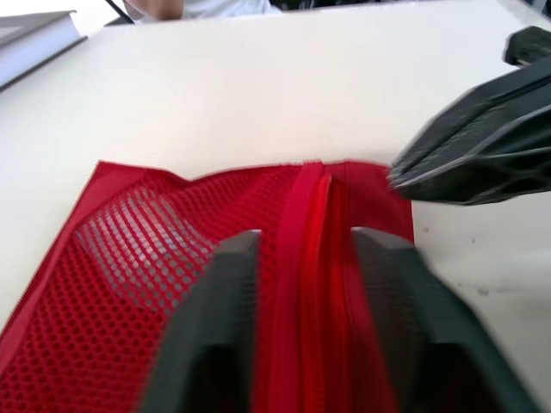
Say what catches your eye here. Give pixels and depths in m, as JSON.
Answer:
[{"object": "zip", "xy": [316, 194], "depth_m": 0.143}]

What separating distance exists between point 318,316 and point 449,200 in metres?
0.053

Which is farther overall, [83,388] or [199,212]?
[199,212]

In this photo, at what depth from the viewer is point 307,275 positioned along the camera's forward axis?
0.376 ft

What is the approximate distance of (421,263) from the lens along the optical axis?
2.82 inches

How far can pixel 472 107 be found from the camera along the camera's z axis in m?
0.091

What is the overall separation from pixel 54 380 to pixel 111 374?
0.066 ft

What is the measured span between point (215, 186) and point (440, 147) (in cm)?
10.6

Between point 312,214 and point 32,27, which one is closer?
point 312,214

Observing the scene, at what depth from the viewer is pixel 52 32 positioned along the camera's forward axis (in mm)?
413

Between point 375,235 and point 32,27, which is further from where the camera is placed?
point 32,27

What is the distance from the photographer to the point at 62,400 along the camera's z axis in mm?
112

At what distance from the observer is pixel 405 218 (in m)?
0.149

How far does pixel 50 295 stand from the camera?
138 mm

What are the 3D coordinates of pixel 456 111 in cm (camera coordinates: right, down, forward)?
(5.1, -2.8, 9.5)

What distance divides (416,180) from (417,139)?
0.015 m

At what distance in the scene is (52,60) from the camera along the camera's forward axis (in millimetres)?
438

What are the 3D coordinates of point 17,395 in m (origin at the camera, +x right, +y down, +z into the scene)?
(-0.088, 0.063, 0.114)
